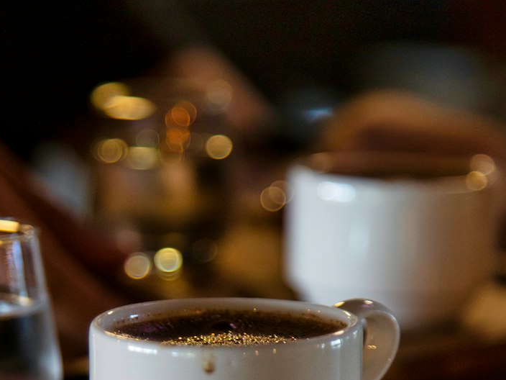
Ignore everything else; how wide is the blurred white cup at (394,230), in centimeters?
I'd estimate 8.5 centimeters.
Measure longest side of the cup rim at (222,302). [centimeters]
Roughly 7.6 centimeters.
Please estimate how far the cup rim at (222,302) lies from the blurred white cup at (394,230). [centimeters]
I'd say 22.6 centimeters.
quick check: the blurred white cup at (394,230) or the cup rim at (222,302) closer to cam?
Pretty sure it's the cup rim.
